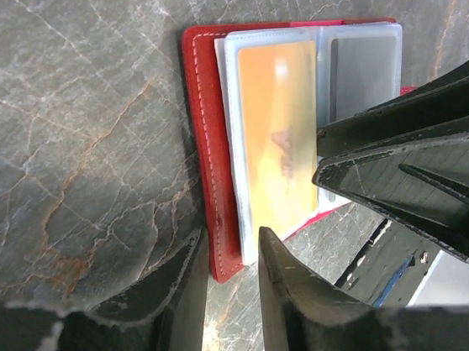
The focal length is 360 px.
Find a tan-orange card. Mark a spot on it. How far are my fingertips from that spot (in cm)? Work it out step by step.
Where the fingertips would meet: pixel (232, 236), depth ≈ 14.9 cm
Tan-orange card: pixel (276, 67), depth ≈ 14.9 cm
Forward = object depth − fingertip depth = 14.9 − 14.9 = 0.0 cm
Right of the fingertips ≈ 1.8 cm
Down from the fingertips ≈ -6.9 cm
Total distance = √(forward² + right² + down²) = √(0.0² + 1.8² + (-6.9)²) = 7.1 cm
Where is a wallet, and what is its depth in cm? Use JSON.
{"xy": [200, 36], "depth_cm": 12.6}
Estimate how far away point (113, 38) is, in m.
0.11
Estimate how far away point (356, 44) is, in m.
0.18
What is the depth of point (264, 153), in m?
0.15
